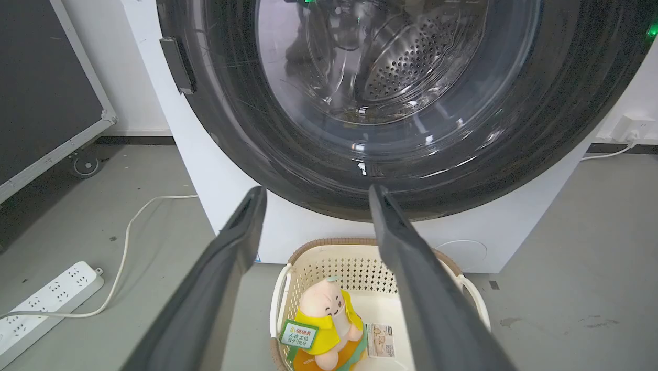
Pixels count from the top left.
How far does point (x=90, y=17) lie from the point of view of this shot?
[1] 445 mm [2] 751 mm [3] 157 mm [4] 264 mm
[2] 751 mm
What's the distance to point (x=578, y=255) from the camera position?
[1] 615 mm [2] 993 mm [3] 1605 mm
[1] 615 mm
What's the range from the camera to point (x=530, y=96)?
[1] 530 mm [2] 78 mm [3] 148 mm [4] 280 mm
[4] 280 mm
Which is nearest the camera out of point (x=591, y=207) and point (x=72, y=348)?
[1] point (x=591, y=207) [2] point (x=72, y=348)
[2] point (x=72, y=348)
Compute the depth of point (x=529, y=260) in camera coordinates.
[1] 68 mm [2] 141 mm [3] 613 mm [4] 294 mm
[3] 613 mm
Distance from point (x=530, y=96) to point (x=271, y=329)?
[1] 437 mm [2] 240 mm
[1] 437 mm
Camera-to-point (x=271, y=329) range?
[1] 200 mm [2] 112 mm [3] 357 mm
[3] 357 mm
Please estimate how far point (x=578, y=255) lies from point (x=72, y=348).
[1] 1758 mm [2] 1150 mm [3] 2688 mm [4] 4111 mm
[2] 1150 mm
